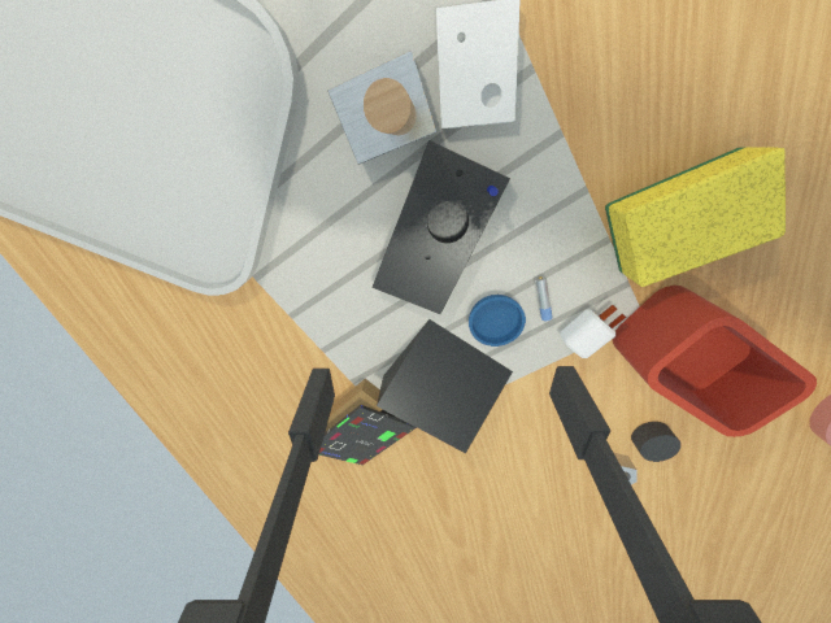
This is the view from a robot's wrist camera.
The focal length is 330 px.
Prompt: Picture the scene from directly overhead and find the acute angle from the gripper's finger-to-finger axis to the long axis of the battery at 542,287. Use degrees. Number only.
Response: 74

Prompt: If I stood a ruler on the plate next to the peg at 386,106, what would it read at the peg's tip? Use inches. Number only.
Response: 2.7

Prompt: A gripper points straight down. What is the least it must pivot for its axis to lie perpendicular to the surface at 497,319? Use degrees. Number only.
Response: 0

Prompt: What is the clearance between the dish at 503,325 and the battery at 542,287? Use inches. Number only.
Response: 0.6

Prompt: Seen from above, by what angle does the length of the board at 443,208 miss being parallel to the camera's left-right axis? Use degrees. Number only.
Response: 67

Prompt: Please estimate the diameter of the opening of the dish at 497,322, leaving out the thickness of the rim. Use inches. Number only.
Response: 1.9

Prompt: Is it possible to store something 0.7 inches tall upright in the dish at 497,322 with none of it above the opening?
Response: nope

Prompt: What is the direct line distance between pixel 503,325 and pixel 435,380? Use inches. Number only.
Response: 3.5

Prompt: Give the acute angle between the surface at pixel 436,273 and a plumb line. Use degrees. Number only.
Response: 90

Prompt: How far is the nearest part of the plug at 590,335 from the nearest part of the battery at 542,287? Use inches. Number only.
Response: 0.7

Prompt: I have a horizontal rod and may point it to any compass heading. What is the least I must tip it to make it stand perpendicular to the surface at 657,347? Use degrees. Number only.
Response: 0

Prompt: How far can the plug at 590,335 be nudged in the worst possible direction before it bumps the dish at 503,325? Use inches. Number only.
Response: 1.5

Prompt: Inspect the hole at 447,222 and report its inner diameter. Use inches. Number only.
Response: 1.4

